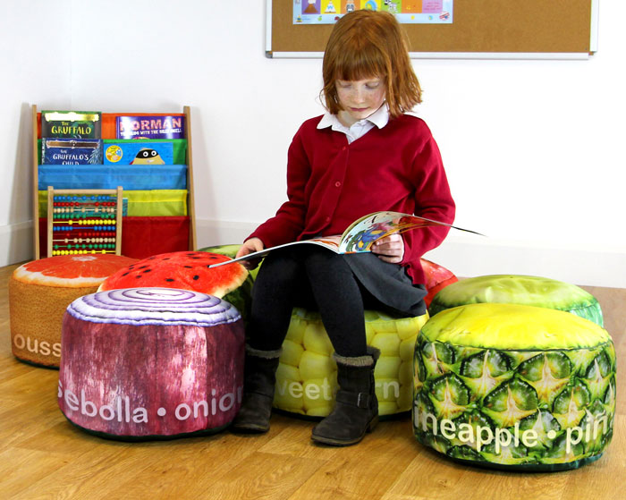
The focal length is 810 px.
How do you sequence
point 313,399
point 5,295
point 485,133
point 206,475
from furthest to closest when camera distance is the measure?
point 485,133 → point 5,295 → point 313,399 → point 206,475

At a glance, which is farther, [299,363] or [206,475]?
[299,363]

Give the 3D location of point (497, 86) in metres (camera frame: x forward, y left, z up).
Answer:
(3.12, -0.71, 0.63)

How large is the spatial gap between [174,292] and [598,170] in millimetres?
2087

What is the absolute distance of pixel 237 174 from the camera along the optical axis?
351 centimetres

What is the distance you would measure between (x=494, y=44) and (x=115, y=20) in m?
1.65

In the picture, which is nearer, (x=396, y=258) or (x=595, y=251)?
(x=396, y=258)

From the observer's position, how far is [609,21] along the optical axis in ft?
9.84

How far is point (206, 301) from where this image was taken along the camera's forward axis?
149 cm

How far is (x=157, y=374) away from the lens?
4.46ft

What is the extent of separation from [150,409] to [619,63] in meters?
2.36

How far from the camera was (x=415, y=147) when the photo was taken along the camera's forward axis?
5.21ft

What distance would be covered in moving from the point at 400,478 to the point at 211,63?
253 cm

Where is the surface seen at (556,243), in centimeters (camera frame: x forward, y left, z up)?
(313, -94, 2)

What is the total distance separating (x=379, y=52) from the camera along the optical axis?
1.51 m

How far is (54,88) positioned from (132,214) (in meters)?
0.71

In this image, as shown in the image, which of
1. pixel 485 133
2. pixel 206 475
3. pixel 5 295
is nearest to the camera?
pixel 206 475

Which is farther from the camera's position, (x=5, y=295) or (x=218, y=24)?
(x=218, y=24)

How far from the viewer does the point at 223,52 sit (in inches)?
136

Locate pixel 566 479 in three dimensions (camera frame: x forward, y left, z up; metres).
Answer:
(1.29, -0.40, -0.37)

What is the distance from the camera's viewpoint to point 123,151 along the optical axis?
336 cm

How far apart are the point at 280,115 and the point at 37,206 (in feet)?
3.44

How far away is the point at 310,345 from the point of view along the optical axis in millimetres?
1547
